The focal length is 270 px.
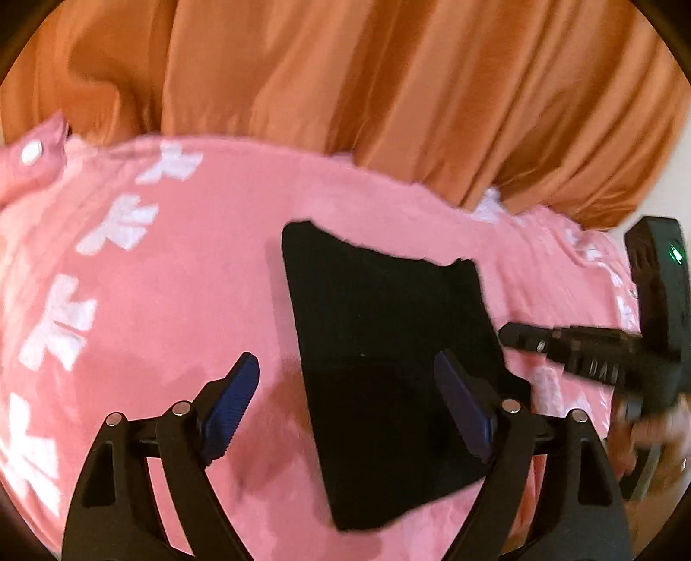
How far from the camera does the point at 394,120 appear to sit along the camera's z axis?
370mm

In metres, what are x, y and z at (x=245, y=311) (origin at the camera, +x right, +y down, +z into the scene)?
(-0.096, 0.024, 0.237)

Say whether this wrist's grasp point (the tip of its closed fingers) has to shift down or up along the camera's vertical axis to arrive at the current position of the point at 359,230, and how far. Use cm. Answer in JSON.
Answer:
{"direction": "up", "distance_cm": 11.0}

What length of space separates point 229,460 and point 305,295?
158mm

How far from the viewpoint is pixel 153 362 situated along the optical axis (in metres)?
0.178

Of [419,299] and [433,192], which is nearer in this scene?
[419,299]

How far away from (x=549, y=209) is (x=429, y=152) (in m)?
0.626

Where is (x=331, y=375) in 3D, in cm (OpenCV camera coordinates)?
(-1.2, 7.2, 20.4)

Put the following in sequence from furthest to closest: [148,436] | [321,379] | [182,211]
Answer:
[182,211] > [321,379] > [148,436]

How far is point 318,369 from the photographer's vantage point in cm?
20.4

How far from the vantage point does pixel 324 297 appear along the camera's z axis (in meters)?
0.243

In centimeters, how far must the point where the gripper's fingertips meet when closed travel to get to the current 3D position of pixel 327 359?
8.5

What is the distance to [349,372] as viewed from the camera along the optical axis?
0.690ft

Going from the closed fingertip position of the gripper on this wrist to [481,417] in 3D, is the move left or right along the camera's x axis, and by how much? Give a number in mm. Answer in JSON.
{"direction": "right", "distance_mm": 44}

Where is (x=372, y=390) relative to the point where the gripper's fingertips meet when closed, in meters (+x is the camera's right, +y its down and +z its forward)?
(0.021, 0.052, 0.076)

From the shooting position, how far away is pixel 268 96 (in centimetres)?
32.2

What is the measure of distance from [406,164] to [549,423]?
18.53 inches

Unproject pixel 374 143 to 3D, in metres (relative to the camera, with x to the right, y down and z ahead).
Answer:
(0.048, -0.249, 0.413)

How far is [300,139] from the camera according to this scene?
39.3 cm

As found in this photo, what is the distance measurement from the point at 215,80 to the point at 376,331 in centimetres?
40.8

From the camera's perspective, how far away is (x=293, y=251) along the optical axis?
262 millimetres

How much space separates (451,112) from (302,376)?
19.22 inches

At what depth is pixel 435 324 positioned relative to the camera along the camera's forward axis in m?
0.272

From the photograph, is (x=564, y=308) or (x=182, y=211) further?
(x=564, y=308)

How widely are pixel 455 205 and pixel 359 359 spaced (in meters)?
0.410

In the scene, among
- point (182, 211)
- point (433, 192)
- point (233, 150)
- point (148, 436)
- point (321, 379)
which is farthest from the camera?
point (433, 192)
